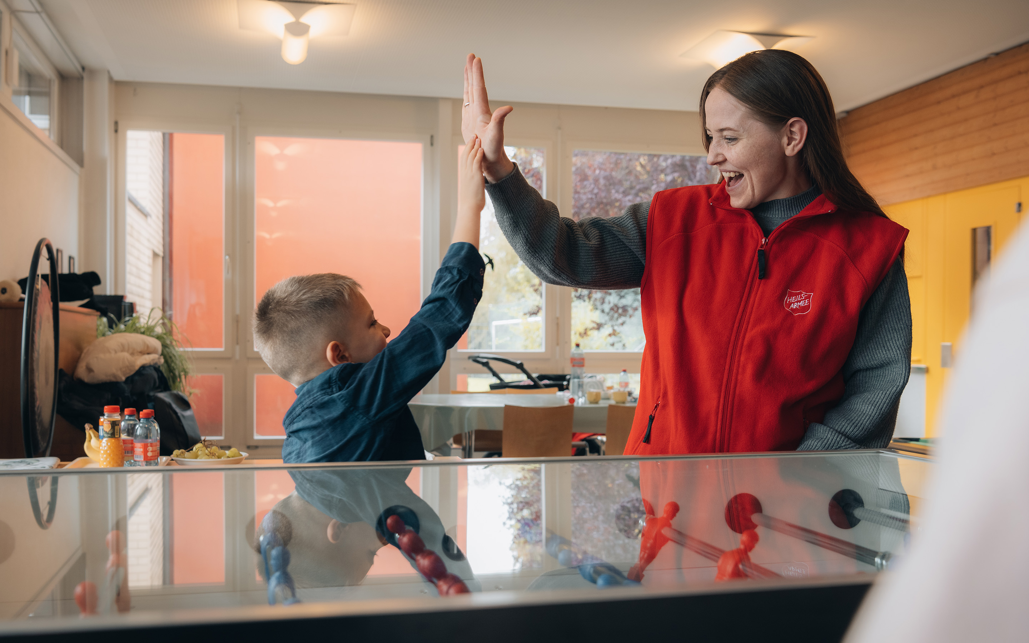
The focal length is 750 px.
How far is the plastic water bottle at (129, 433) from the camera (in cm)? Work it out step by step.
Edge pixels: (131, 407), (124, 466)
Physical span ≈ 18.9 cm
Span in the image = √((131 − 124)² + (466 − 407)²) = 59 px
Depth = focal length × physical span / span in the image = 750 × 18.9 / 59 = 240.3 cm
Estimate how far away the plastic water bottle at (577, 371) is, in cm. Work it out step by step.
Edge pixels: (578, 343), (576, 399)
Physical span ≈ 35.7 cm
Span in the image = √((578 − 576)² + (399 − 343)²) = 56 px
Depth = focal length × physical span / span in the image = 750 × 35.7 / 56 = 478.1 cm
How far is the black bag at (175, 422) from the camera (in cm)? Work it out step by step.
Edge pixels: (170, 390), (181, 448)
Physical span ≈ 33.8 cm
Span in the image = √((181 − 170)² + (448 − 390)²) = 59 px
Depth = focal length × physical span / span in the image = 750 × 33.8 / 59 = 429.7 cm
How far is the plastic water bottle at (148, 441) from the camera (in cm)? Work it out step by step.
Edge pixels: (147, 408), (145, 466)
Physical span ≈ 15.4 cm
Span in the image = √((147 − 145)² + (466 − 408)²) = 58 px
Depth = focal length × physical span / span in the image = 750 × 15.4 / 58 = 199.1 cm
